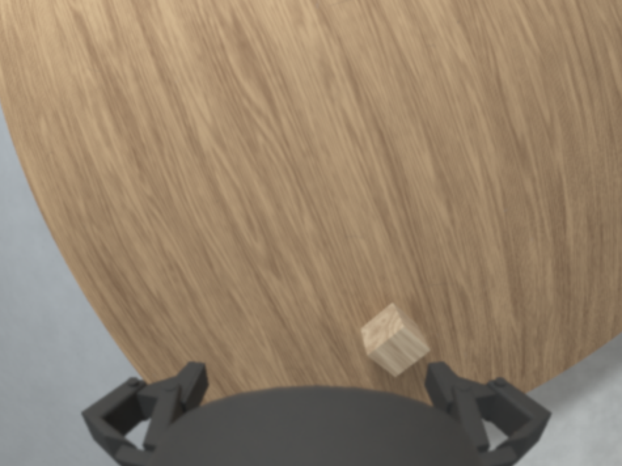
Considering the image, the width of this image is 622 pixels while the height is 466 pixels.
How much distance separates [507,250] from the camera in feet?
0.849

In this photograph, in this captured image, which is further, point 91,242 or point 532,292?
point 532,292

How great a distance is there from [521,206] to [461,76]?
0.119 meters

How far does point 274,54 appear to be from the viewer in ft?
0.685

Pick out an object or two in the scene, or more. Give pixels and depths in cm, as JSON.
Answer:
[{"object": "cube", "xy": [393, 340], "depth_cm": 24.1}]

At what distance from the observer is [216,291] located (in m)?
0.265

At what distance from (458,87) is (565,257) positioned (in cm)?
19.6

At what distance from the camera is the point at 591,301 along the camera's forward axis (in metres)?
0.282

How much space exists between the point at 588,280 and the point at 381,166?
26.9 centimetres

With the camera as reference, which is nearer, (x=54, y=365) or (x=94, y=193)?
(x=94, y=193)

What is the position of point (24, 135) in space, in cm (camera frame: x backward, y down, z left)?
(-21.7, -8.7, 25.8)

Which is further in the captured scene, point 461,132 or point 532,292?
point 532,292

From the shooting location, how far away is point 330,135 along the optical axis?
0.748 ft

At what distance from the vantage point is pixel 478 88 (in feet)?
0.710

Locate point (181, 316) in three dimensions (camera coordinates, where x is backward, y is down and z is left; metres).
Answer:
(-0.273, 0.073, 0.113)

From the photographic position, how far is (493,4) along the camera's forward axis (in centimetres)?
19.3

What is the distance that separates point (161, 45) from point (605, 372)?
0.960m

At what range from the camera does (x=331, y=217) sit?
0.247m
